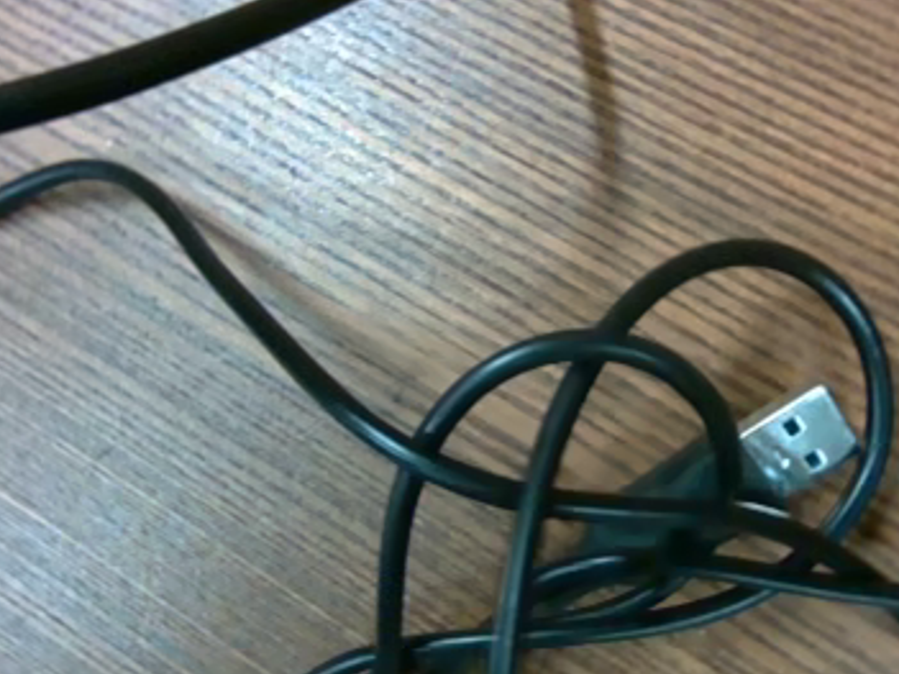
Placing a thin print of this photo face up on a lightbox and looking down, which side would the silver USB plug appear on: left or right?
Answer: Right.
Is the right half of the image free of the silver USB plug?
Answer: No.
